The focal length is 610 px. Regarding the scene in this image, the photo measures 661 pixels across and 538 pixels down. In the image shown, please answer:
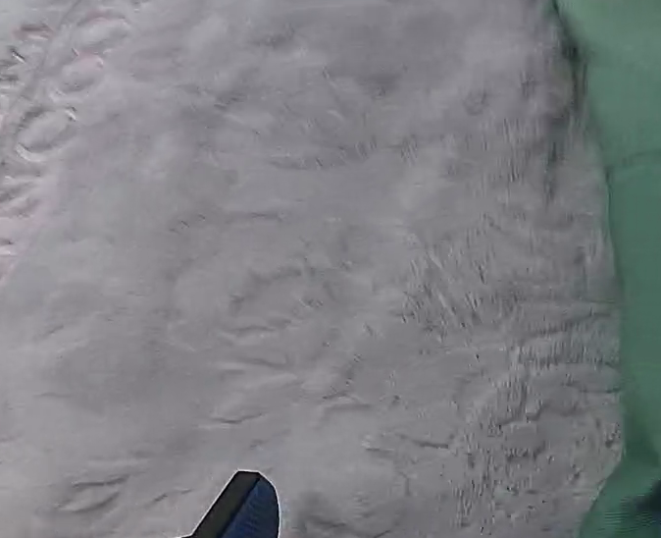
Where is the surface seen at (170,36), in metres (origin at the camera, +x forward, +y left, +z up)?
(0.236, 0.070, 0.096)

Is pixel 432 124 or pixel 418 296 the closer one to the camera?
pixel 418 296

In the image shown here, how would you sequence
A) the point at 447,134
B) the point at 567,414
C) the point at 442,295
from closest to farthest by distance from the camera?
the point at 567,414, the point at 442,295, the point at 447,134

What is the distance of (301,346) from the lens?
0.518 feet

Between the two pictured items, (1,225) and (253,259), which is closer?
(253,259)

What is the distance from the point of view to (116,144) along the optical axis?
211mm

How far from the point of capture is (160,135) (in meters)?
0.207

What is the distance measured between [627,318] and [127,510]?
0.453 feet

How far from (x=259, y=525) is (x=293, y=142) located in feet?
0.397

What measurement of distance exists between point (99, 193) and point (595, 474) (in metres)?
0.177

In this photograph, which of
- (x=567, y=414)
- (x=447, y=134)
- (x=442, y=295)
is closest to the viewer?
(x=567, y=414)

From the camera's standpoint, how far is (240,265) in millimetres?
174

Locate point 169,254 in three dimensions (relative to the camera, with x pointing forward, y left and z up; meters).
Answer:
(0.181, 0.050, 0.005)

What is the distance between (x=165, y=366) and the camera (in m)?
0.164

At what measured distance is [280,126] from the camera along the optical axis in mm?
197

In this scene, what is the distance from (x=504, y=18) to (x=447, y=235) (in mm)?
98

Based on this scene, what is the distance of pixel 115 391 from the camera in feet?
0.535

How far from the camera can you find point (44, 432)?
162 mm

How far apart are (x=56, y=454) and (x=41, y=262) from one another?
6.7 centimetres

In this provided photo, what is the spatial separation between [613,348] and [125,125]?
182mm

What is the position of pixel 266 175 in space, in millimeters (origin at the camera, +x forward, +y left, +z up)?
(188, 21, 29)

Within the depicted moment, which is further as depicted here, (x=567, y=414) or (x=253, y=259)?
(x=253, y=259)

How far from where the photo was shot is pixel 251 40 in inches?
8.75
